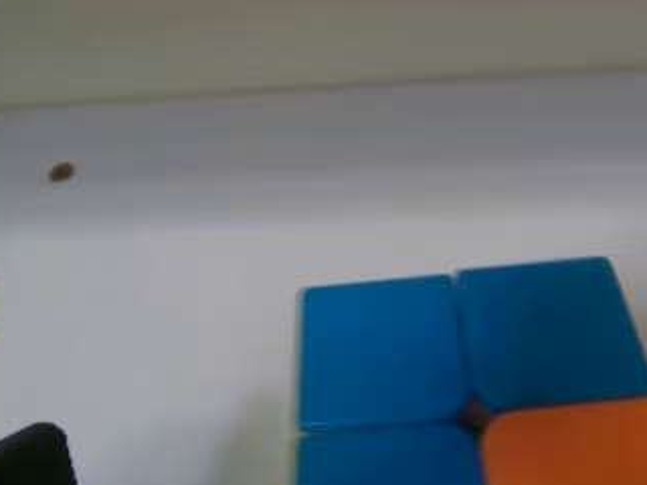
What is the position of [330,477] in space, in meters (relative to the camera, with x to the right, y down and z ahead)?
(0.001, 0.031, 0.089)

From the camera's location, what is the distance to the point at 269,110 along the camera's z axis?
9.08 inches

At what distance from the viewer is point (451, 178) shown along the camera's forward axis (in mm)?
196

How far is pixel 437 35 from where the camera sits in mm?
212

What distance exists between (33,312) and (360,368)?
120mm

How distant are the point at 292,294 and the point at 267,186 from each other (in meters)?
0.043

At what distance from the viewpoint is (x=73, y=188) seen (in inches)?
8.57

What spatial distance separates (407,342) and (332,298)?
15 millimetres

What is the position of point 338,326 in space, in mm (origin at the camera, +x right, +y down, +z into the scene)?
(3, 13, 105)

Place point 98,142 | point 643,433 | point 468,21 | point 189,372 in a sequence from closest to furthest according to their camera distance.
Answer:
point 643,433
point 189,372
point 468,21
point 98,142

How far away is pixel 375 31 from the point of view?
21.3cm

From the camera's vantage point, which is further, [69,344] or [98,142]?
[98,142]

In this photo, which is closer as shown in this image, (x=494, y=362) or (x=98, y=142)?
(x=494, y=362)

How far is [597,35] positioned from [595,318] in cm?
14.3

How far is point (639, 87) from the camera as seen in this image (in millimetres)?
211

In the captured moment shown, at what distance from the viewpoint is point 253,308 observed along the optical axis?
0.175 metres

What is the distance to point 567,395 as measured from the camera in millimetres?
90
